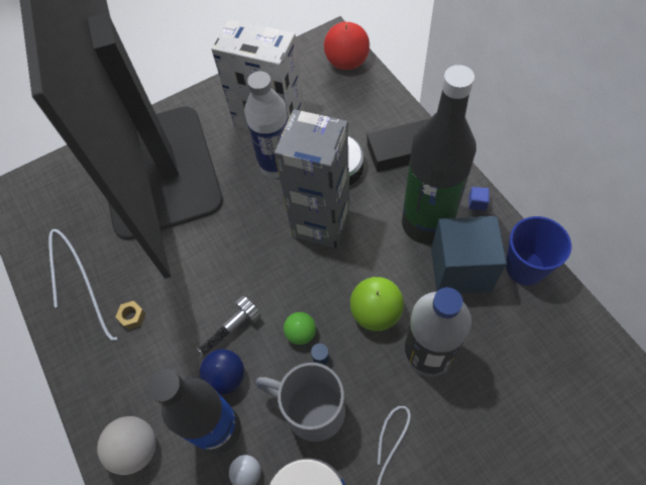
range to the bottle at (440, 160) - 661 millimeters
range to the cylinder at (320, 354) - 738 millimeters
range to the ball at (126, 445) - 664 millimeters
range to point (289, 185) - 722 millimeters
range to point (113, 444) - 663 millimeters
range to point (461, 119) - 627 millimeters
